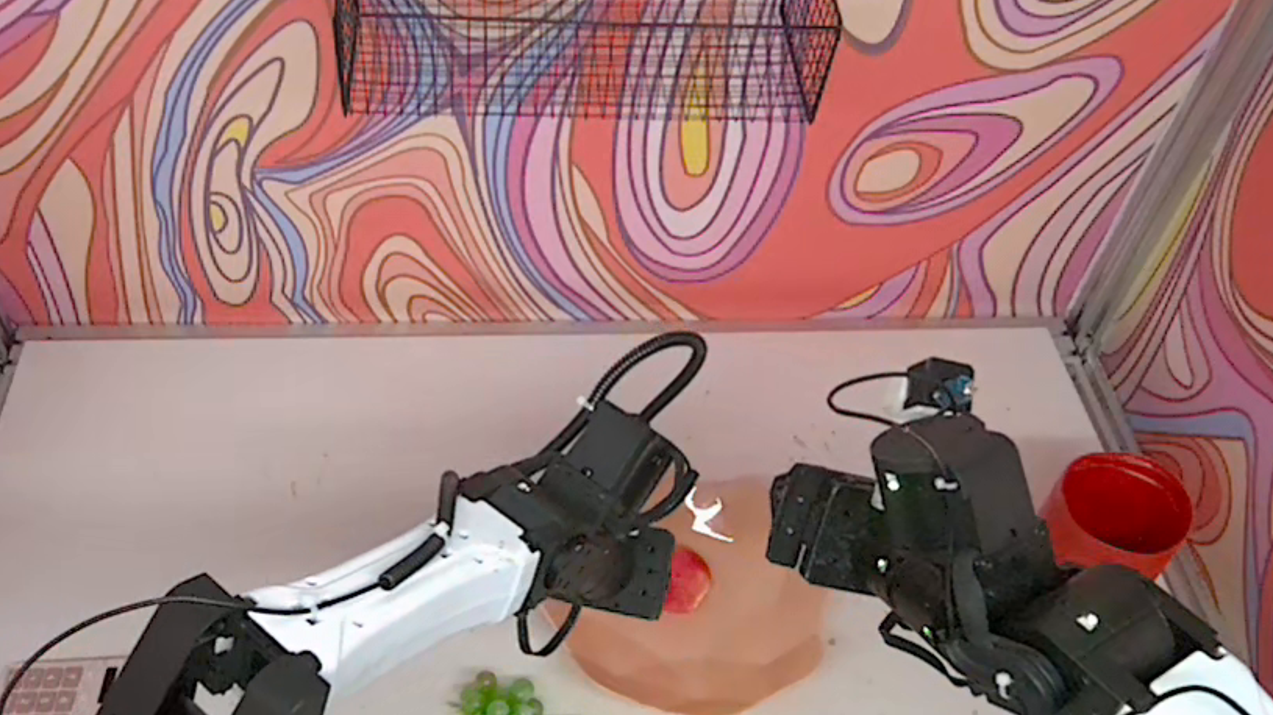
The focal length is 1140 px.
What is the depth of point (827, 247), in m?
1.21
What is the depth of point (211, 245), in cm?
119.1
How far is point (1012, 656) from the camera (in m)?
0.53
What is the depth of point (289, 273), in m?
1.22
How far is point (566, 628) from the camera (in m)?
0.83
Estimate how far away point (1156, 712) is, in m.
0.49
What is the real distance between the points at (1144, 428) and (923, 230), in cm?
32.1
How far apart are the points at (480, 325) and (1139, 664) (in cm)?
85.0
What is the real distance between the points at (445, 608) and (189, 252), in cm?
71.7
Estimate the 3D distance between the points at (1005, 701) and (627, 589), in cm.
32.9
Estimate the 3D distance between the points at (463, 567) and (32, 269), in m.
0.79
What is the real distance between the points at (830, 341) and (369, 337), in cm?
50.8
